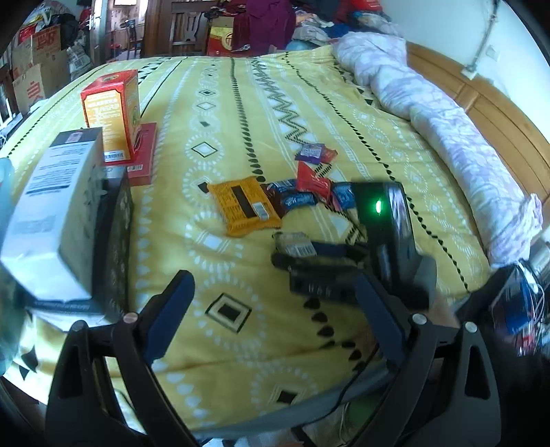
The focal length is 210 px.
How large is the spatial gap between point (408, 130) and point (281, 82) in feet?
1.73

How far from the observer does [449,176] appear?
0.47 metres

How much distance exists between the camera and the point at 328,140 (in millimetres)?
489

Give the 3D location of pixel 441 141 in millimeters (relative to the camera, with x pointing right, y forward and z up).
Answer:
(515, 454, 235)

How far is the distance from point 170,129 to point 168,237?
264 mm

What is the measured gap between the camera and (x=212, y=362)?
164 mm

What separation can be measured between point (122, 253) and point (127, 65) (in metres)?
1.10

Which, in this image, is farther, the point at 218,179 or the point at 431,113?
the point at 431,113

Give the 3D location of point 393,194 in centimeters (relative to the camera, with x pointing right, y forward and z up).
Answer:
(9.0, 13.6, 1.8)

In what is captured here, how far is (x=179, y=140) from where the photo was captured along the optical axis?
361mm

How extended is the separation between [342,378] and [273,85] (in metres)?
0.85

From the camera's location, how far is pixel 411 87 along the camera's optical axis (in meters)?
0.59

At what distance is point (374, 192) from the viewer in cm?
13.9

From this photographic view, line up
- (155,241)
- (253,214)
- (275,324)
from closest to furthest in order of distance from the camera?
(275,324) < (155,241) < (253,214)

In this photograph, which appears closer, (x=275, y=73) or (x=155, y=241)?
(x=155, y=241)

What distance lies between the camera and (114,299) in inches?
5.40

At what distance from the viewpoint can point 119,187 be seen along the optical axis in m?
0.19

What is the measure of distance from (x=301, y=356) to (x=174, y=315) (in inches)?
6.30

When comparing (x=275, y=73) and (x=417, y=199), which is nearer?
(x=417, y=199)

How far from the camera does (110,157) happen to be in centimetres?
25.8

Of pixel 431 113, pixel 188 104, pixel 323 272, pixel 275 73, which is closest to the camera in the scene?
pixel 323 272

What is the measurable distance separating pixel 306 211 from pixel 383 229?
0.630 feet

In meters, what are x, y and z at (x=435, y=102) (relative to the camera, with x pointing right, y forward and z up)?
(0.654, 0.550, 0.465)
